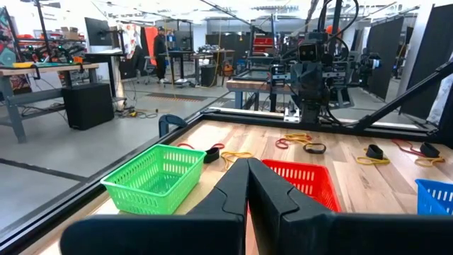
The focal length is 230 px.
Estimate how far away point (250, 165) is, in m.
0.095
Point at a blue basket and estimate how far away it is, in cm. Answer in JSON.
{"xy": [434, 201], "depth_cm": 29.8}
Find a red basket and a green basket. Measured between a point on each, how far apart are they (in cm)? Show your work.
Red basket: pixel (306, 176), depth: about 39.7 cm
Green basket: pixel (151, 183), depth: about 43.2 cm
Gap across the image: about 28.0 cm
Depth gap = 43.2 - 39.7 = 3.5 cm
Total distance = sqrt(gap across the image^2 + depth gap^2) = sqrt(28.0^2 + 3.5^2) = 28.2 cm
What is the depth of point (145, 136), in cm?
304.3
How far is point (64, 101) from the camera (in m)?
3.154
